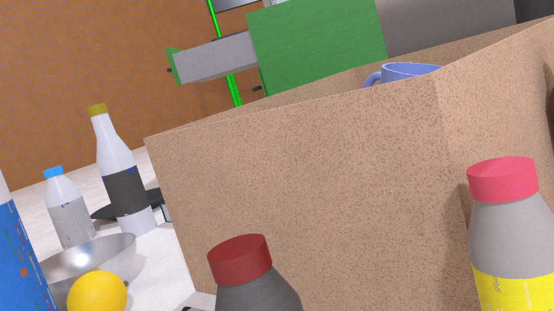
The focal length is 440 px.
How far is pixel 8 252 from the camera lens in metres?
0.35

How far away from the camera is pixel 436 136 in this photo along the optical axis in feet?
0.78

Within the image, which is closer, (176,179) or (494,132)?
(494,132)

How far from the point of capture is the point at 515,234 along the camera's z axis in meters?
0.20

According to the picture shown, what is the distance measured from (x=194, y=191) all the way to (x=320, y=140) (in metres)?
0.16

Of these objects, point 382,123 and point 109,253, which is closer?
point 382,123

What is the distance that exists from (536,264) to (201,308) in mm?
310

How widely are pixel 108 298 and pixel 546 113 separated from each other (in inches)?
17.33

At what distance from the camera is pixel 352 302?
321 millimetres

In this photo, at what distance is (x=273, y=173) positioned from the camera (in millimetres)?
331

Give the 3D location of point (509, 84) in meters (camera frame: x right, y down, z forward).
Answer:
(0.170, -0.052, 0.322)

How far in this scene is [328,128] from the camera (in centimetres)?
28.5

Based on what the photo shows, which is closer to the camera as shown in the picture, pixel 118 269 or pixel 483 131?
pixel 483 131

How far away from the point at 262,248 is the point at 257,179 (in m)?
0.14

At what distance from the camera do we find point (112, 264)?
1.600ft

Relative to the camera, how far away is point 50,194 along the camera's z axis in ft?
2.40

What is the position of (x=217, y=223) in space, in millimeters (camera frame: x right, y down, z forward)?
(-54, 62, 400)

